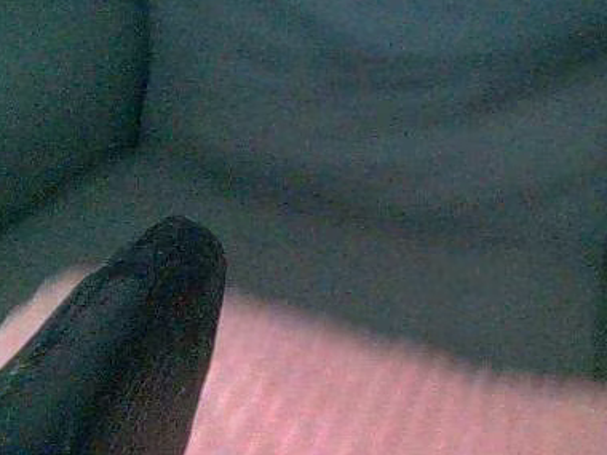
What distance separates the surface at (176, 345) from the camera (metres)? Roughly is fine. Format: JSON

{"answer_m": 0.08}

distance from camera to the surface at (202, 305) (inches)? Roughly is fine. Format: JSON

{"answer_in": 4}

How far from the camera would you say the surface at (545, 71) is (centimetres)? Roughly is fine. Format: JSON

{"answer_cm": 53}

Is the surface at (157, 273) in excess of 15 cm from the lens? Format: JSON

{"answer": false}

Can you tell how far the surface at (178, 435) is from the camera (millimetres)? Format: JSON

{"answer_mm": 87}

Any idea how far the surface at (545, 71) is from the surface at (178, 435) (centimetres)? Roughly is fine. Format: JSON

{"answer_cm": 53}

